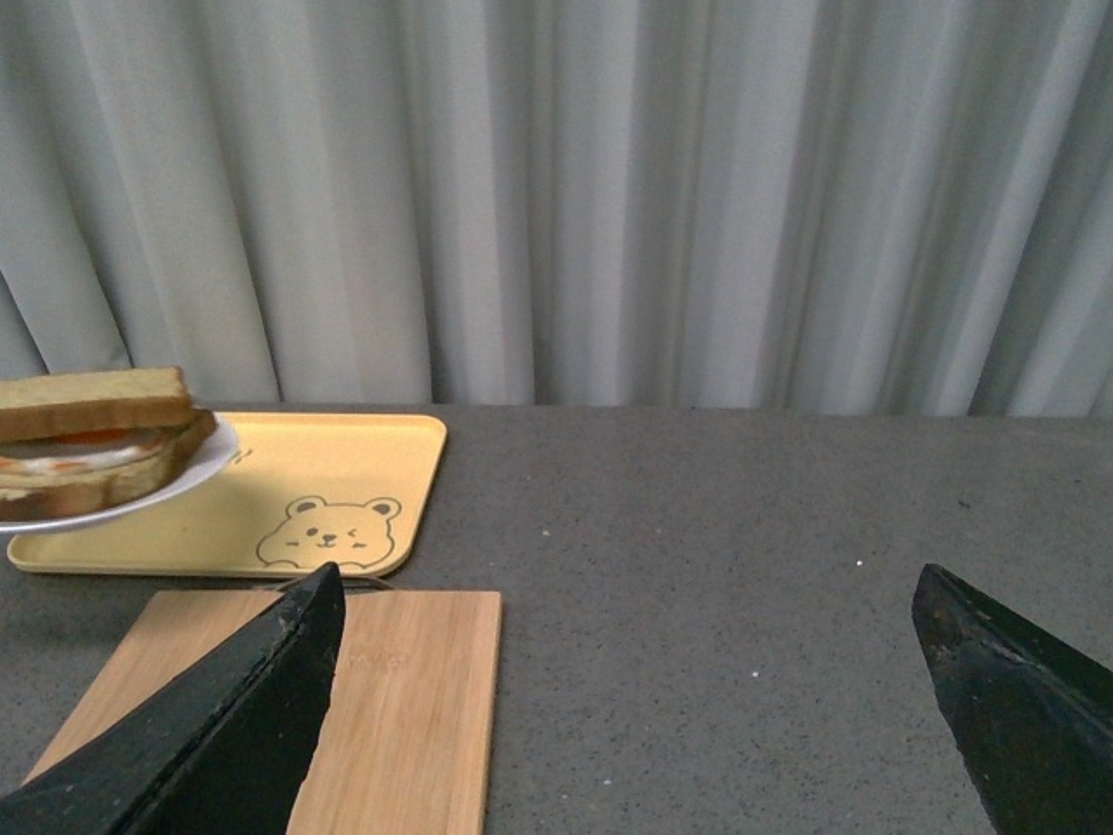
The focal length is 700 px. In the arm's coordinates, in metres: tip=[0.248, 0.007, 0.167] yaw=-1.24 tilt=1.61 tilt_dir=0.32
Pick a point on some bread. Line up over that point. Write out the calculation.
Bread: pixel (133, 399)
Spot straight below the gripper: below the image
Gap right in the image ≈ -0.274 m
Gap up in the image ≈ 0.309 m
Image right, in the arm's axes = (cos(yaw), sin(yaw)) = (cos(-1.24), sin(-1.24)) = (0.325, -0.946)
Image up, in the arm's axes = (-sin(yaw), cos(yaw)) = (0.946, 0.325)
Move = gap right × image right + gap up × image up = -0.274 × (0.325, -0.946) + 0.309 × (0.946, 0.325) = (0.203, 0.360) m
Target = tip + move = (0.248, 0.007) + (0.203, 0.360) = (0.451, 0.367) m
Length of the move = √(0.203² + 0.360²) = 0.413 m
Already lined up (within 0.02 m)? 0.413 ≥ 0.02, so no
